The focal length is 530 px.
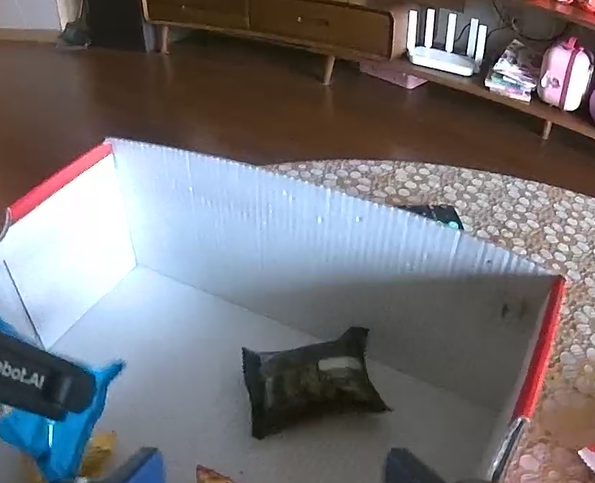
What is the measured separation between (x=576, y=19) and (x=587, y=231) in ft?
3.876

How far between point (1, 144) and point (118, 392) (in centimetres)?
181.3

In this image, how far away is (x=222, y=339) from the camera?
1.079ft

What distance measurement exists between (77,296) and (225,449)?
0.496ft

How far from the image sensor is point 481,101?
1.850 metres

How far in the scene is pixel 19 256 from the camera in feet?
0.924

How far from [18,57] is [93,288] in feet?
9.402

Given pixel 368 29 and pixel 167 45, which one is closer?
pixel 368 29

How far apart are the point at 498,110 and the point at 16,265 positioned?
71.68 inches

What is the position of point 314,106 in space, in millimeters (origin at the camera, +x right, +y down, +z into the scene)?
(58, -464, 1797)

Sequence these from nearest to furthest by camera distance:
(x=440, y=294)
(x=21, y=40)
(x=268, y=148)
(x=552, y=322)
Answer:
(x=552, y=322) < (x=440, y=294) < (x=268, y=148) < (x=21, y=40)

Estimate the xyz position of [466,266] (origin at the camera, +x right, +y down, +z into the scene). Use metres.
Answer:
(0.081, 0.010, 0.249)

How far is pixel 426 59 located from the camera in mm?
1686

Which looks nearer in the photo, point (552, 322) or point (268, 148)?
point (552, 322)

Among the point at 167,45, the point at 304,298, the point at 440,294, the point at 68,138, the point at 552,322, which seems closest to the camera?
the point at 552,322

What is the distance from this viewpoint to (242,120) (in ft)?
5.671

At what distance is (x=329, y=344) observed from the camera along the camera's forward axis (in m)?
0.285

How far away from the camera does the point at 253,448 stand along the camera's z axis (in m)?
0.266

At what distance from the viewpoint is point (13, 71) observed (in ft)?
7.925

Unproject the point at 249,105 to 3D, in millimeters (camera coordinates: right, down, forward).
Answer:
(-162, -478, 1822)

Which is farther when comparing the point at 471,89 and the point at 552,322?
the point at 471,89

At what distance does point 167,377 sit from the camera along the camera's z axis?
30.6 cm

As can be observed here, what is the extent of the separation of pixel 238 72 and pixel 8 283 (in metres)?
1.909
